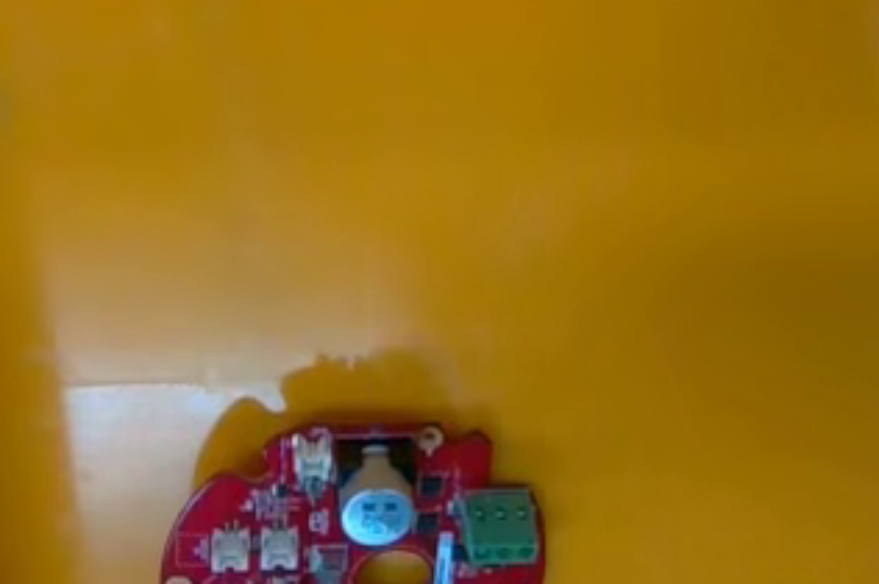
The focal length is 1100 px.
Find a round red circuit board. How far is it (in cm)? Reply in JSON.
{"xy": [360, 574], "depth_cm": 25.9}
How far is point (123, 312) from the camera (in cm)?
24.1
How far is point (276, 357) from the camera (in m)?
0.245
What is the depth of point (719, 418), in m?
0.251
